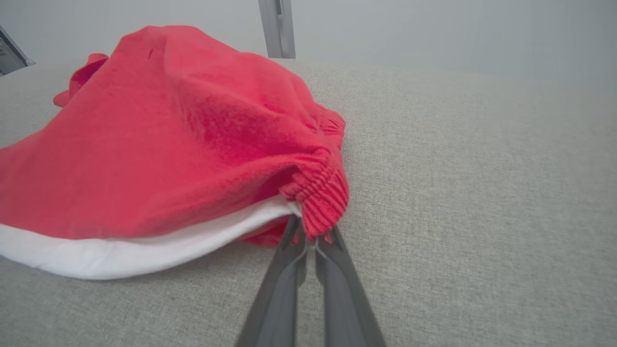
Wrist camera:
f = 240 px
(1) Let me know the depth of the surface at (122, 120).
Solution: 0.159m or so.
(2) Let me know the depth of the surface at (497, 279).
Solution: 0.116m or so.
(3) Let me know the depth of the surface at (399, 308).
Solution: 0.111m or so.
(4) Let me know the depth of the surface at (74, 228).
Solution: 0.133m or so.
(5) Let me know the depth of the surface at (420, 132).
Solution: 0.196m or so.
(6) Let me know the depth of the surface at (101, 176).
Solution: 0.145m or so.
